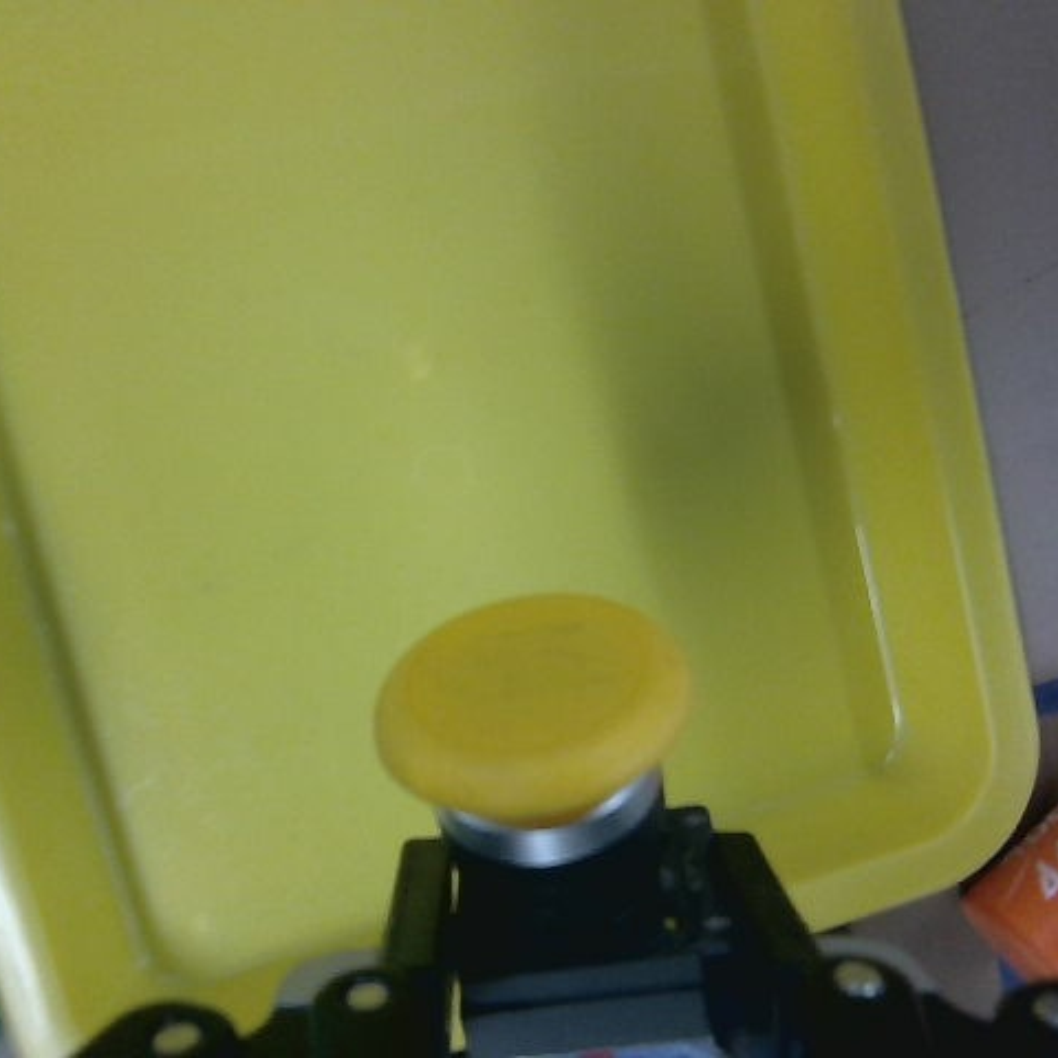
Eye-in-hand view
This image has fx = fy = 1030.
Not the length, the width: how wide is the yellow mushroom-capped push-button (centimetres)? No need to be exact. 4 cm
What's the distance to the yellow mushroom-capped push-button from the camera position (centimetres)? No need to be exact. 14 cm
